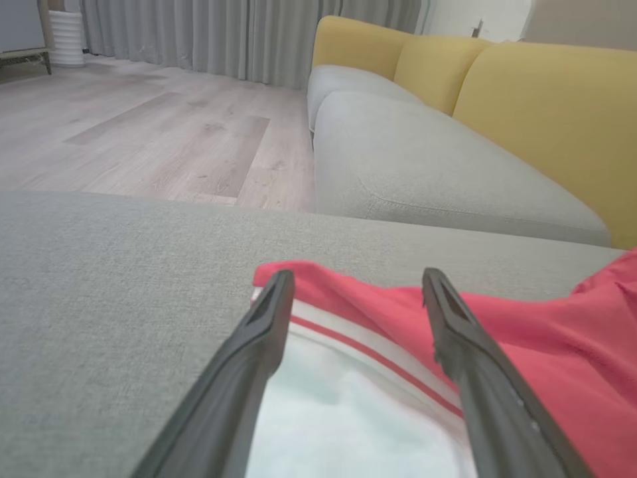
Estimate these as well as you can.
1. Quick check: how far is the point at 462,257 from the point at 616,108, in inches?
27.9 in.
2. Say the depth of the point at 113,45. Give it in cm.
324.6 cm.
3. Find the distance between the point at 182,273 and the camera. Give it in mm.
239 mm.
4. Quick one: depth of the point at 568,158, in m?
0.761 m.
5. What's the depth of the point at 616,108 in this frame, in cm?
65.2 cm.
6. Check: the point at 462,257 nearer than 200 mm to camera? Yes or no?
No.
